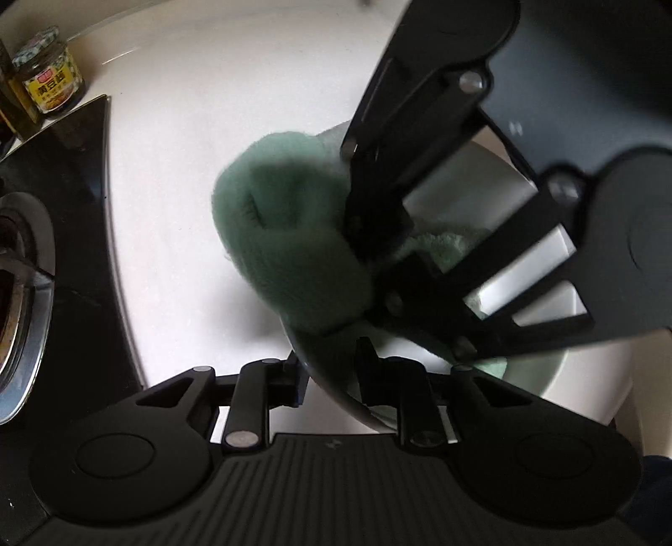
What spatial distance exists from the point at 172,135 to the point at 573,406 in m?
0.39

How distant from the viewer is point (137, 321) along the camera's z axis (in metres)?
0.16

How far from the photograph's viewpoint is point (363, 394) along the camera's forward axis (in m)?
0.10

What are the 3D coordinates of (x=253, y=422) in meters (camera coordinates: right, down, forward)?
(-0.020, 0.034, 0.066)

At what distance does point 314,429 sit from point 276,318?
6.7 cm

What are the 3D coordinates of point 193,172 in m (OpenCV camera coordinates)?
(-0.103, -0.074, 0.200)

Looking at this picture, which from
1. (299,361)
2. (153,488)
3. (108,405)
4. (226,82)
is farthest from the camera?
(226,82)

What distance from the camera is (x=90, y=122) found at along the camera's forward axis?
20.0 centimetres

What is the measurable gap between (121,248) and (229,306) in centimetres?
9.1

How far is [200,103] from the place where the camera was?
22.2 centimetres

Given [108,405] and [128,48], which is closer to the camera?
[108,405]

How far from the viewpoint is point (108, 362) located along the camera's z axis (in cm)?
14.8

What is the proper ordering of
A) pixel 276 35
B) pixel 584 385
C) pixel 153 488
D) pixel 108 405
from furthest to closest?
pixel 276 35
pixel 584 385
pixel 108 405
pixel 153 488

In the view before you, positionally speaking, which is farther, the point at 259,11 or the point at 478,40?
the point at 259,11

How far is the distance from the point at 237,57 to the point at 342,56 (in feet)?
0.35

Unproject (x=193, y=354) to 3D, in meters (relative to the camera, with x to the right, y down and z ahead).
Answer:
(-0.082, 0.045, 0.163)

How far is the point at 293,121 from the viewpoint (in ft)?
0.74

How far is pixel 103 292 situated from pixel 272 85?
216mm

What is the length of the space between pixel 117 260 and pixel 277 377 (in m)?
0.15

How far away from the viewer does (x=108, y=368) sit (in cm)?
14.7

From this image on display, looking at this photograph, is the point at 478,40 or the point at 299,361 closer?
the point at 478,40

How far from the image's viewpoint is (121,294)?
166 millimetres

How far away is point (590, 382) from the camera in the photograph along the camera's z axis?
0.625 feet
